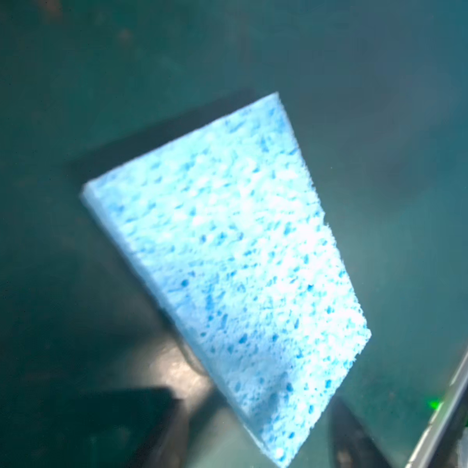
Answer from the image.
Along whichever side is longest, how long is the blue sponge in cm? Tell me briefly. 11.3 cm, roughly.
